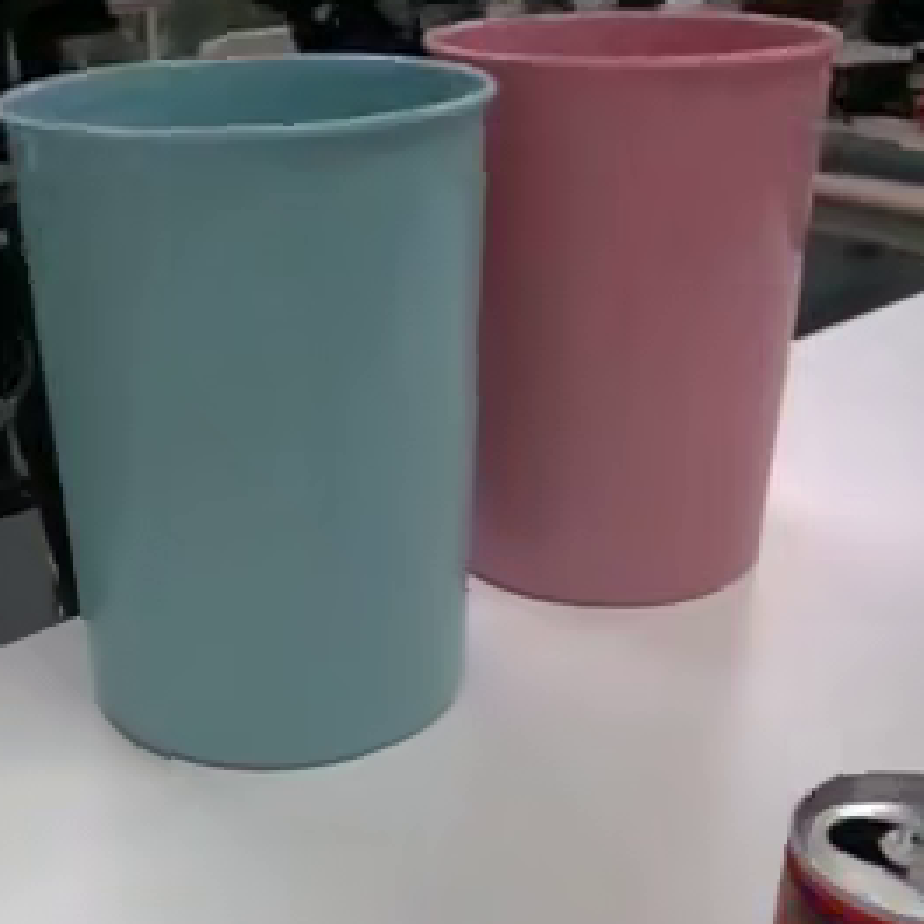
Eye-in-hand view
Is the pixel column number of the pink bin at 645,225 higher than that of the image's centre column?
yes
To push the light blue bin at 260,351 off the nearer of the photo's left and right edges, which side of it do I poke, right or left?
right
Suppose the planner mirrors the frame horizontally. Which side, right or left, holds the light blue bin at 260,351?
right
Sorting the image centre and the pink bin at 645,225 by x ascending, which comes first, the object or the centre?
the centre
